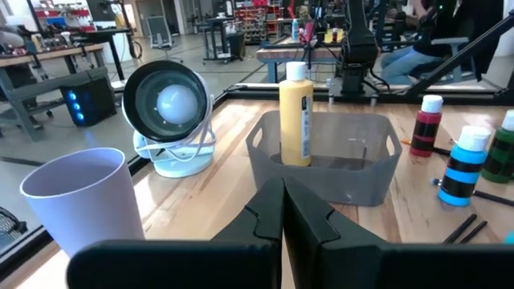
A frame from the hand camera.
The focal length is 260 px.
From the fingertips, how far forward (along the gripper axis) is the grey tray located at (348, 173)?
Approximately 7.5 inches.

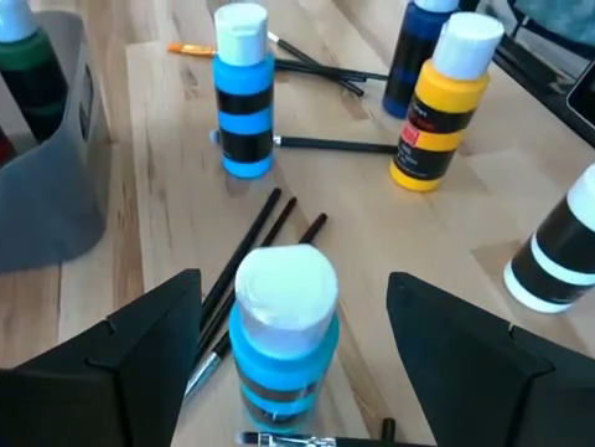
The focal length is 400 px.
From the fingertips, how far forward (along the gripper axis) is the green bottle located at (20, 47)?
Approximately 5.7 inches.

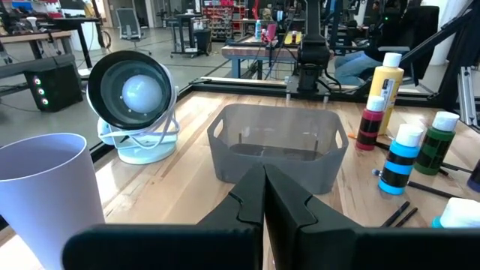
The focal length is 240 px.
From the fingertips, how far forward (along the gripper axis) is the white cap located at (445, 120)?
Approximately 9.6 inches.

